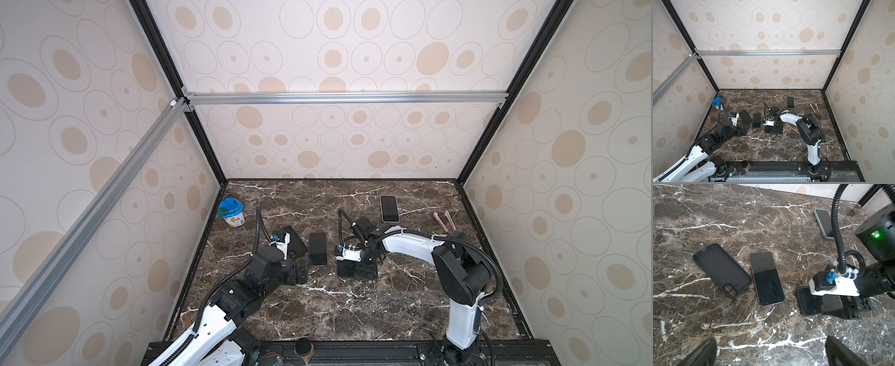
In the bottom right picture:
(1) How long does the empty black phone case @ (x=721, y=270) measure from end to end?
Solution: 15.2 centimetres.
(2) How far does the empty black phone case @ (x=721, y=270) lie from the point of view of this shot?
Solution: Maybe 28.4 centimetres.
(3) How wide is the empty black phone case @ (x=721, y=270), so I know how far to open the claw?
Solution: About 7.5 centimetres across.
